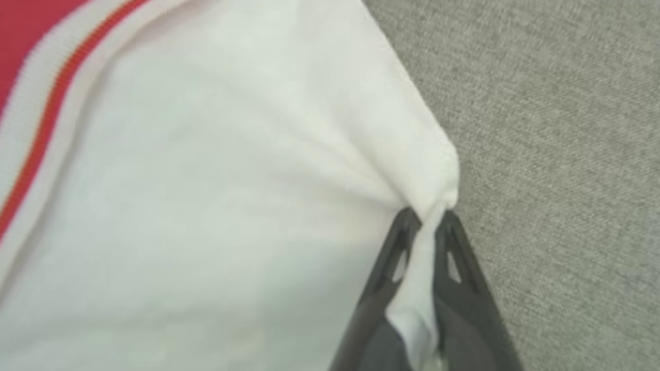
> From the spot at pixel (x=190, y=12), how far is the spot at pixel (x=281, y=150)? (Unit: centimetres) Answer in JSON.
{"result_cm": 4.4}
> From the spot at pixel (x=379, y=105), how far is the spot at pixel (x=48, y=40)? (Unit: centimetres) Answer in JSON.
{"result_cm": 8.3}
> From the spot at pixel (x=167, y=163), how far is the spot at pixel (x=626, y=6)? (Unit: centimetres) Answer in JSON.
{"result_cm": 13.1}
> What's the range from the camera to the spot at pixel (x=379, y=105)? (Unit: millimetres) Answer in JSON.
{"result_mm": 113}
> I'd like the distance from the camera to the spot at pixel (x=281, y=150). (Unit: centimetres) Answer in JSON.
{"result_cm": 11.6}
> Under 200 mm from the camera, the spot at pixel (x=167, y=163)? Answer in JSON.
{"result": true}
